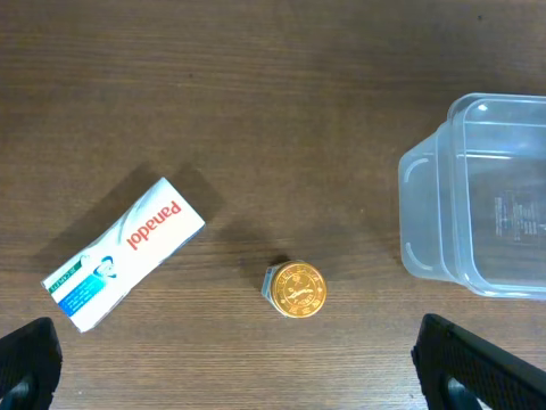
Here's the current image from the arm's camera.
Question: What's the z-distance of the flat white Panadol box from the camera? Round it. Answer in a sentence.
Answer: From where the picture was taken, the flat white Panadol box is about 28 cm away.

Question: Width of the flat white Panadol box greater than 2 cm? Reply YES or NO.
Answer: YES

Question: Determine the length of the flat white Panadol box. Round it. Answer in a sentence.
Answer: Based on the photo, the length of the flat white Panadol box is estimated at 12 cm.

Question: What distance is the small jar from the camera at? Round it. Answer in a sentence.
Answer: From the look of it, the small jar is 26 cm from the camera.

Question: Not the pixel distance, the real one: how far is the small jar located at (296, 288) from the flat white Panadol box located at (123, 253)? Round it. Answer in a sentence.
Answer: The estimated distance from the flat white Panadol box to the small jar is 13 cm.

